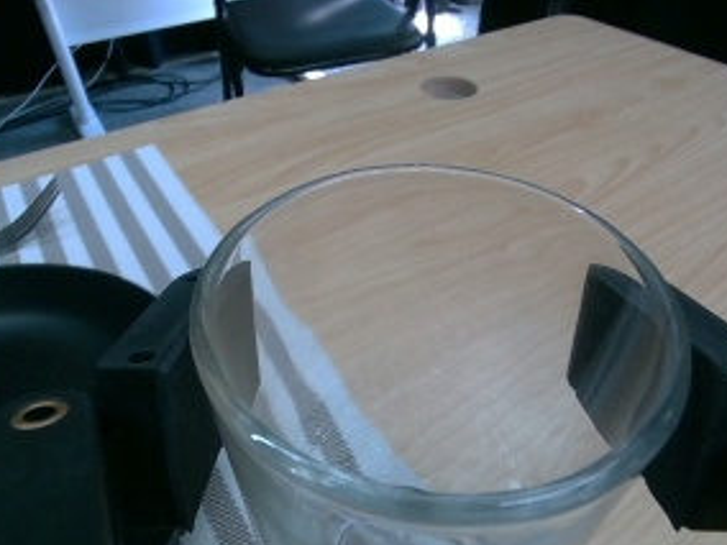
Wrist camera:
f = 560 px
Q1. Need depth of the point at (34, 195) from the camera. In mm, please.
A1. 366 millimetres

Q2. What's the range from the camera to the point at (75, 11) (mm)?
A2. 1475 millimetres

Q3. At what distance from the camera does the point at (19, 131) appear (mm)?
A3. 1660 millimetres

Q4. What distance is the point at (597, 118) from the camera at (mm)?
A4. 435 millimetres

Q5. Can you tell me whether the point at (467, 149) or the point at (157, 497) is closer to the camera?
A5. the point at (157, 497)

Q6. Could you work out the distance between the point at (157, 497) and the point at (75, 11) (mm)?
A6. 1738 millimetres

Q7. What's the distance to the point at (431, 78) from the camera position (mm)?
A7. 496 millimetres

